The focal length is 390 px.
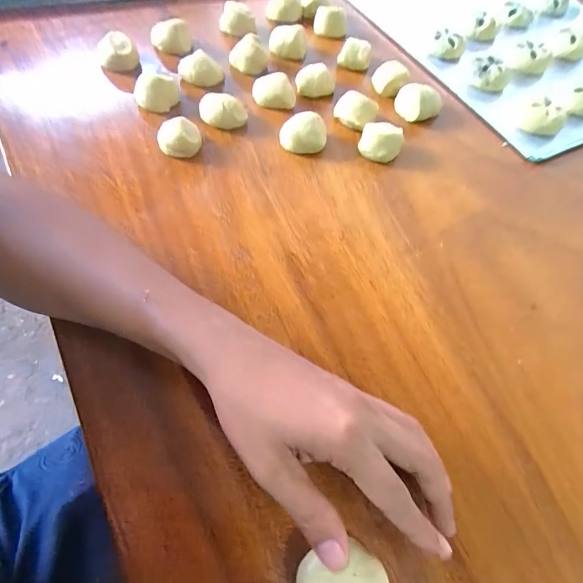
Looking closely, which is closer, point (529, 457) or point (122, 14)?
point (529, 457)

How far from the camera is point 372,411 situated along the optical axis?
0.730 feet

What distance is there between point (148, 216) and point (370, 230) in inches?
7.93

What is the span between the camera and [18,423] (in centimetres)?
94.2

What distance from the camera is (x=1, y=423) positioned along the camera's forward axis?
3.084ft

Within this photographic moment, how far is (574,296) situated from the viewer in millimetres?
347

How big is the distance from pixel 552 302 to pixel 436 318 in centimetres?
10.8

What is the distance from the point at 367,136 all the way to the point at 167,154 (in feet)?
0.660

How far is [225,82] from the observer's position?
46.4 centimetres

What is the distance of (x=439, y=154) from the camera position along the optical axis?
440 mm

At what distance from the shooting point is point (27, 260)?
247 mm

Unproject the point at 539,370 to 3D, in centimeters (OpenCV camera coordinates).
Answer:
(18.7, 6.1, 30.4)

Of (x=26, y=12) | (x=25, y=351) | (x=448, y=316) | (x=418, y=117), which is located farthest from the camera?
(x=25, y=351)

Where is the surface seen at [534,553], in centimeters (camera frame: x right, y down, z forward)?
(15.0, 16.3, 24.0)

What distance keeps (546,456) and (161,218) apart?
1.148 ft

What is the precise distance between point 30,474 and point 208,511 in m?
0.299

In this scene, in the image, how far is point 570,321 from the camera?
0.333 metres

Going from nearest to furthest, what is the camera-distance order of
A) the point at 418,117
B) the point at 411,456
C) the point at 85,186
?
the point at 411,456 → the point at 85,186 → the point at 418,117

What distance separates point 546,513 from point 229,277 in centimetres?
27.6

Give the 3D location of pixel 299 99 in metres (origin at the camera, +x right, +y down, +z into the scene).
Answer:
(0.007, -0.219, 0.468)

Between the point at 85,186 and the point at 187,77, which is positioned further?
the point at 187,77

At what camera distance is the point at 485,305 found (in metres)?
0.327
